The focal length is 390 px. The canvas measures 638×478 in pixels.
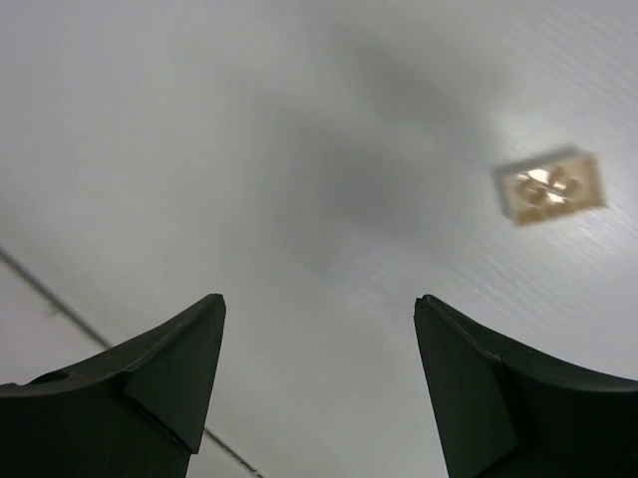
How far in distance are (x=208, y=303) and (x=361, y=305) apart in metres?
0.179

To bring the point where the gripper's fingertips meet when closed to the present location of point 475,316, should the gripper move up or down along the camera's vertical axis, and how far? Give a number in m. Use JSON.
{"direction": "down", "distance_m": 0.029}

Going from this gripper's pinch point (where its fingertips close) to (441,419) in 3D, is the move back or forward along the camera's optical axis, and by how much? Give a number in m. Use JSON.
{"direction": "back", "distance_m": 0.031}

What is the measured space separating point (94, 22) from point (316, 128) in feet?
0.644

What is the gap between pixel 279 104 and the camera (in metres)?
0.271

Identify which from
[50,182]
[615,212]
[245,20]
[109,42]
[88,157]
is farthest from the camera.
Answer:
[50,182]

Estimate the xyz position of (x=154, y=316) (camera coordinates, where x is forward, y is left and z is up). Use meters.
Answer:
(0.367, 0.162, -0.068)

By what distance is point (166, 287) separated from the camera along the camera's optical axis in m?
0.351

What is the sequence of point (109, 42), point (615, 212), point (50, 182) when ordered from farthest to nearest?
point (50, 182), point (109, 42), point (615, 212)

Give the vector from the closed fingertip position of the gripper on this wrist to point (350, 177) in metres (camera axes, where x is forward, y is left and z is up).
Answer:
(0.122, -0.019, 0.067)

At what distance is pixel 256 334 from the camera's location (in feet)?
1.100

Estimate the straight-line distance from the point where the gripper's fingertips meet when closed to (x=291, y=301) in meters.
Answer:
0.170

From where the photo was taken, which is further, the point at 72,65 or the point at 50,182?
the point at 50,182

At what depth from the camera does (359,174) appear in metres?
0.268

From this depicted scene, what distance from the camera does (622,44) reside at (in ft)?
0.672

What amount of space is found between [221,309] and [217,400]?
10.42 inches

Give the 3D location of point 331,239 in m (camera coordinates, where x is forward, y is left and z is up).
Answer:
(0.289, -0.004, 0.003)

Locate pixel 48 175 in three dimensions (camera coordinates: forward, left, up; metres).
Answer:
(0.357, 0.256, 0.063)

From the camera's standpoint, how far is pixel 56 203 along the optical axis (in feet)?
1.196

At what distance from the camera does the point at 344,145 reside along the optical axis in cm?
26.6

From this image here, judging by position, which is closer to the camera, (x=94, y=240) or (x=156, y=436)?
(x=156, y=436)

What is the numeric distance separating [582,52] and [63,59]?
0.372 meters

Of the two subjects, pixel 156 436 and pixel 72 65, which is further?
pixel 72 65

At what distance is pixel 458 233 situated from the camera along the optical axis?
25.9 centimetres

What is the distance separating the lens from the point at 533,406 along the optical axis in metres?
0.066

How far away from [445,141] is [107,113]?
26.7 cm
